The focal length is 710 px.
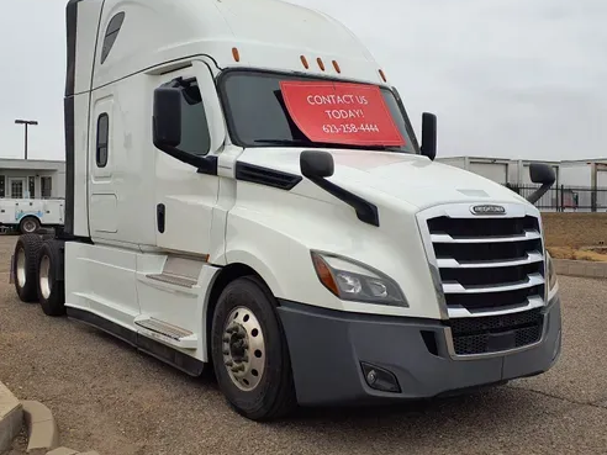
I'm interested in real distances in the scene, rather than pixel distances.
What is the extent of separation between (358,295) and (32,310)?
21.4 ft

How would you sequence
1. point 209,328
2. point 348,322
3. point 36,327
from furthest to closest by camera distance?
point 36,327
point 209,328
point 348,322

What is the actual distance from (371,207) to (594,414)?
7.52 feet

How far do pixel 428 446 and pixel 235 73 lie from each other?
9.94ft

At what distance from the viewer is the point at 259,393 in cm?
462

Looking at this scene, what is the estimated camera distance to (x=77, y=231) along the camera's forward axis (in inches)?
304

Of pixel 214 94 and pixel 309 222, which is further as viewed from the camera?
pixel 214 94

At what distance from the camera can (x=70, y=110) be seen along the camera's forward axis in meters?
7.90

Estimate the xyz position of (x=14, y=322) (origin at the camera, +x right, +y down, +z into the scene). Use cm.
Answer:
(-349, 115, 842)

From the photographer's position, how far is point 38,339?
7411 millimetres

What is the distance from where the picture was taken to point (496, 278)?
4.50m

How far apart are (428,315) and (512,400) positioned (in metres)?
1.66

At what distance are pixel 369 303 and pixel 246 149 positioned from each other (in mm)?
1603

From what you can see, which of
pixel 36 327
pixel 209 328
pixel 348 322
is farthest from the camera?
pixel 36 327

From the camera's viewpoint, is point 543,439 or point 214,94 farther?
point 214,94

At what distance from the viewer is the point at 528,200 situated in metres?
5.28

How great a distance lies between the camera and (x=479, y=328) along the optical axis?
14.3ft

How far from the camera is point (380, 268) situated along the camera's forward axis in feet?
13.8

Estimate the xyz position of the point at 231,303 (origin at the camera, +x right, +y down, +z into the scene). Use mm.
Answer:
(-501, 529, 4887)

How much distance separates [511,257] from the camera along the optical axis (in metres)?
4.62

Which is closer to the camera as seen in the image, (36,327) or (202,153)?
(202,153)

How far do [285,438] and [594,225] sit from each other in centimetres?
2537

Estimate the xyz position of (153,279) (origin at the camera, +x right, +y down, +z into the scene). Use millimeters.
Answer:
(-1279, 441, 5990)
